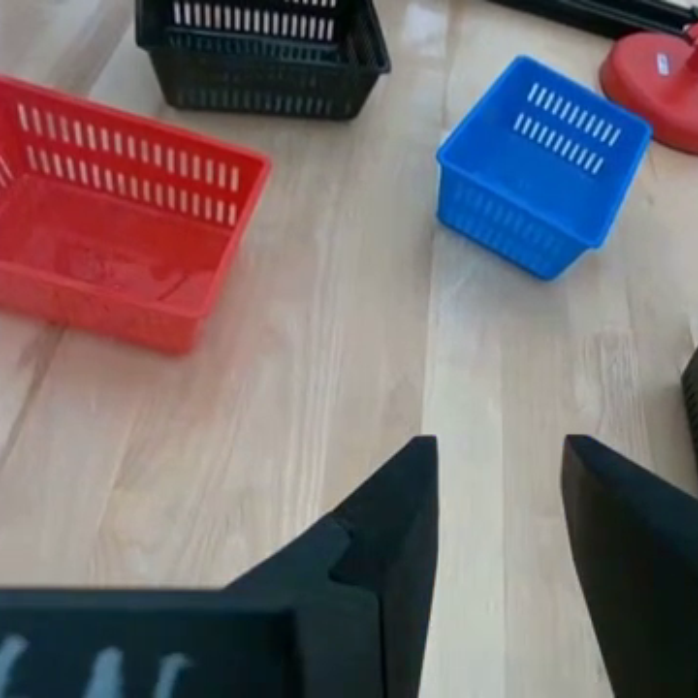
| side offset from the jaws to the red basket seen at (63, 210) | left by 22 centimetres |
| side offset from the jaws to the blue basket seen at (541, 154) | right by 7 centimetres |
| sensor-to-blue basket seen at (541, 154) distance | 49 centimetres |
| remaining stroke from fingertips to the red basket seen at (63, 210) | 26 centimetres |
